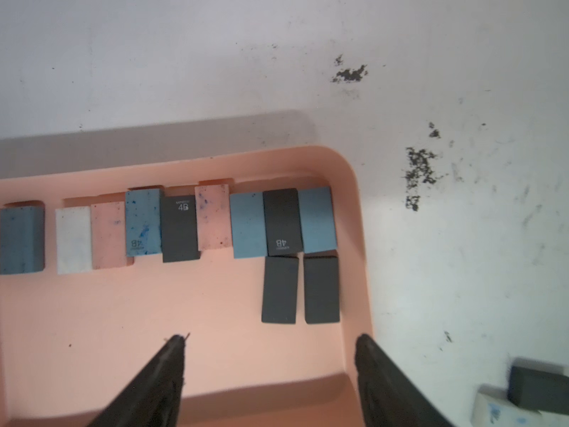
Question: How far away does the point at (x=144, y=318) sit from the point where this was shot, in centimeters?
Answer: 17.2 centimeters

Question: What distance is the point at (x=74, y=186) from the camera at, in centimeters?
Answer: 15.1 centimeters

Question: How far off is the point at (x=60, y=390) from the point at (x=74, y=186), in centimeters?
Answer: 14.1 centimeters

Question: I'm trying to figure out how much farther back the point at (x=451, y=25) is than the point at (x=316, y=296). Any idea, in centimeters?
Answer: 2.7 centimeters

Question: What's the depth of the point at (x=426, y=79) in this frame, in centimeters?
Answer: 20.0 centimeters

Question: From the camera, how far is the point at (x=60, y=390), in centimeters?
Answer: 16.7 centimeters

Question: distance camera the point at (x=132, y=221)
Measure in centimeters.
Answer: 16.4 centimeters

